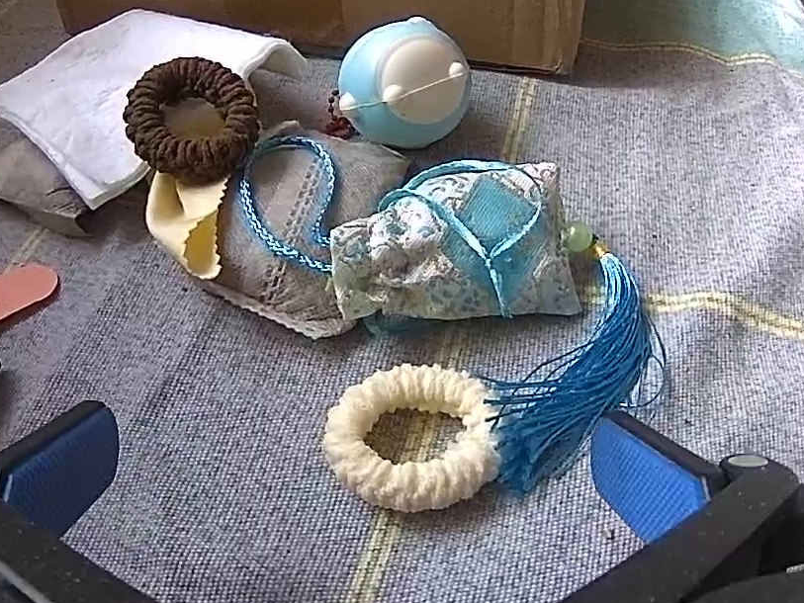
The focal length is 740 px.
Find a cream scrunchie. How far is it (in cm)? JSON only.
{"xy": [417, 485], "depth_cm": 16.5}
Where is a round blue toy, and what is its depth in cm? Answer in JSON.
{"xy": [406, 74], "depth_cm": 24.1}
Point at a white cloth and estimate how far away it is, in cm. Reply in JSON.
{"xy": [65, 101], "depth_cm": 26.0}
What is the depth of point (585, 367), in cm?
19.1
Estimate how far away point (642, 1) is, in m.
0.34
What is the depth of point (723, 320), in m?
0.20
